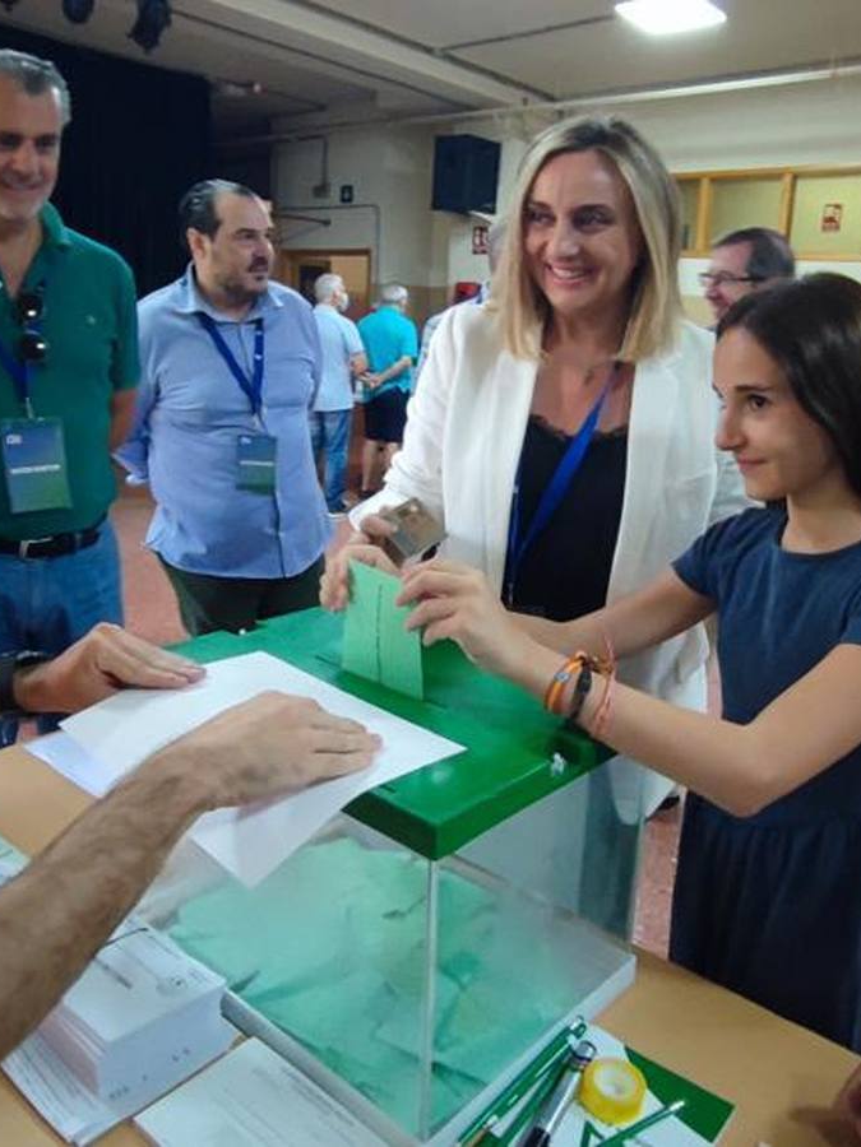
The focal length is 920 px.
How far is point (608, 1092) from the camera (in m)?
0.78
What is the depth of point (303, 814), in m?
0.85
